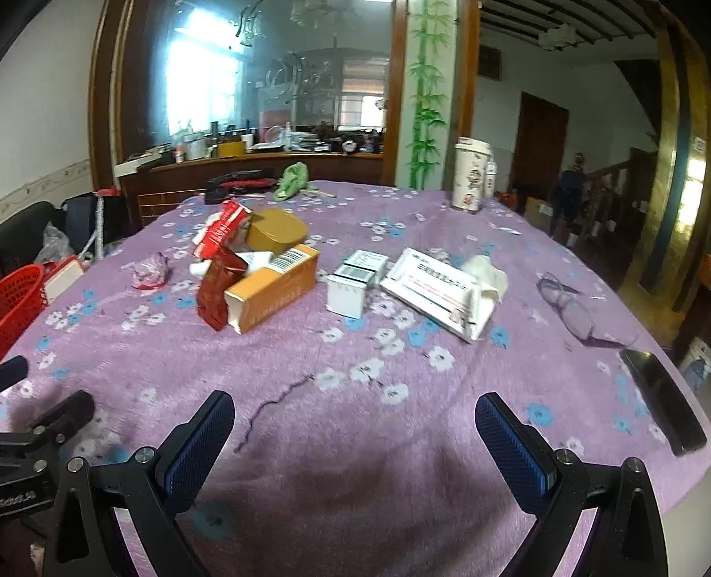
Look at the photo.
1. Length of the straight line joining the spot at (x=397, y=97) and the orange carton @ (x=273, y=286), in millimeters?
884 millimeters
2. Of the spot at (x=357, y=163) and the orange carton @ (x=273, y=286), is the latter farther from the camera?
No.
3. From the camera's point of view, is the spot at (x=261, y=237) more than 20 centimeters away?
Yes.
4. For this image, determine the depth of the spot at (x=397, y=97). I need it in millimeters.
About 809 millimeters from the camera.
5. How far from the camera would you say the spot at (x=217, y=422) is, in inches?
3.4 inches.
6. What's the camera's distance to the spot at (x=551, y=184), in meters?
3.714 meters from the camera.
